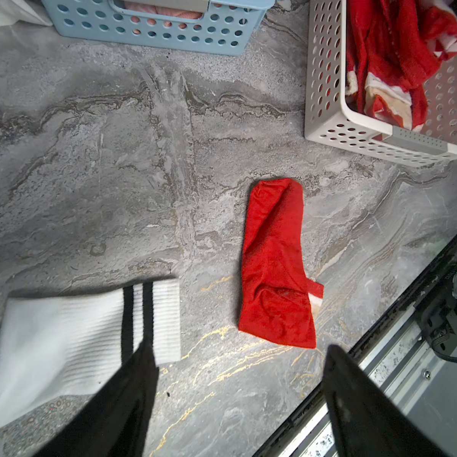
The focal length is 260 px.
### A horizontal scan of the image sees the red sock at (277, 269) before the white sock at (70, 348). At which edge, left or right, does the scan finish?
left

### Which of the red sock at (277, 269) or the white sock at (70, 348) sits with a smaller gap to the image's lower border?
the white sock

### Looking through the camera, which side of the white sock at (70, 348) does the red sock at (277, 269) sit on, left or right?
right

